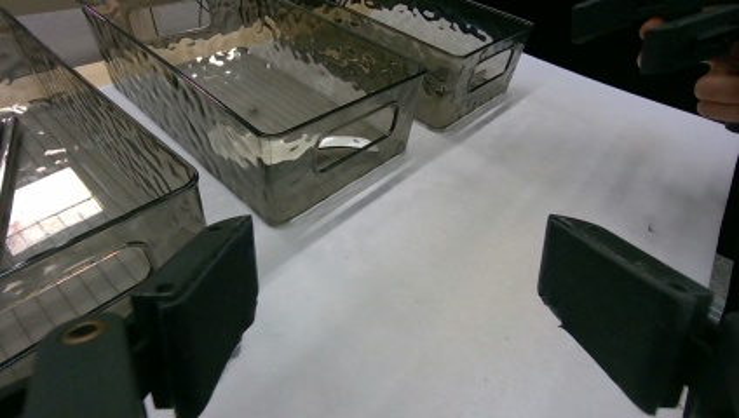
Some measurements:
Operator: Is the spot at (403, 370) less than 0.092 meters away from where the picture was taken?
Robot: no
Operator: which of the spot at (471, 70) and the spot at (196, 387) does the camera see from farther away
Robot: the spot at (471, 70)
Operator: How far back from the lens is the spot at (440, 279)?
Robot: 0.246 meters
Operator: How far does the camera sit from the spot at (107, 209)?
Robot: 0.250 meters
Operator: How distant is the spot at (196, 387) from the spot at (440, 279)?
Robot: 0.195 meters
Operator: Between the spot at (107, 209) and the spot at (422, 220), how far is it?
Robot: 0.217 meters
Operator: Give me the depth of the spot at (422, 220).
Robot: 0.282 meters
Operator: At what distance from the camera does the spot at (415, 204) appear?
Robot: 0.293 meters
